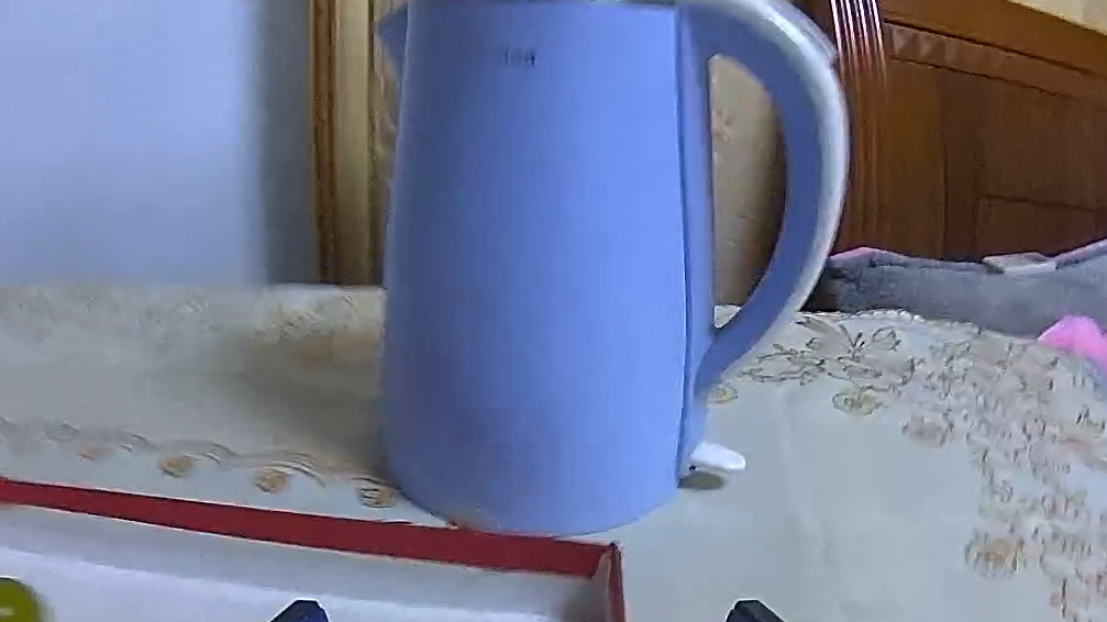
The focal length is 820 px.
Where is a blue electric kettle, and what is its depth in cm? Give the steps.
Pixel: (557, 354)
Endpoints: (385, 250), (827, 249)
Size in pixels = √((827 - 385)² + (250 - 249)²) = 442 px
Physical size ≈ 18.8 cm
Depth = focal length × physical size / size in pixels = 820 × 18.8 / 442 = 34.9 cm
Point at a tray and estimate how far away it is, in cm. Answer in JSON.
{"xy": [136, 577], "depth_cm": 30.4}
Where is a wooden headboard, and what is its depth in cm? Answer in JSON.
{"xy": [1004, 125], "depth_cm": 101.9}
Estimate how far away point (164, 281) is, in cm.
102.4
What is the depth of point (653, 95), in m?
0.296
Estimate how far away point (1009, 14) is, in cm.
98.7
